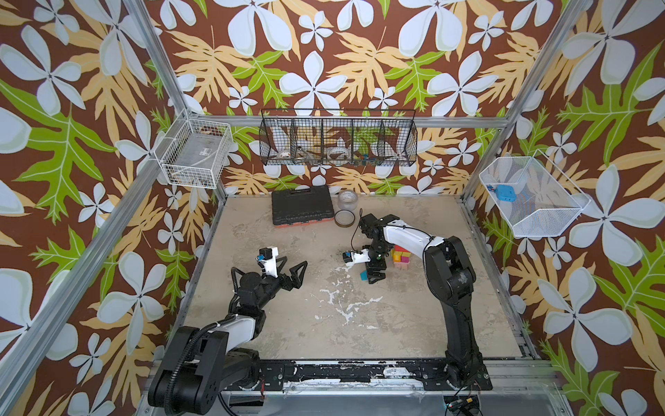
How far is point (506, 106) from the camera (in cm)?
92.4
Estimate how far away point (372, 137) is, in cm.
98.1
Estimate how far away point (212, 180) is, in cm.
80.6
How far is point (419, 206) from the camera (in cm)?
119.8
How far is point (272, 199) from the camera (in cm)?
115.7
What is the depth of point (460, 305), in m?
0.584
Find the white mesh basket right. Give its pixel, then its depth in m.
(546, 200), 0.784 m
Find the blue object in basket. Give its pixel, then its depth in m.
(504, 192), 0.871 m
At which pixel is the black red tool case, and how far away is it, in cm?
(303, 206), 114.6 cm
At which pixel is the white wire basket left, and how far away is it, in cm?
(195, 153), 87.6 cm
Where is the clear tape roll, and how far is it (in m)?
(347, 199), 1.213 m
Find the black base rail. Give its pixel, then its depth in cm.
(435, 374), 75.6 cm
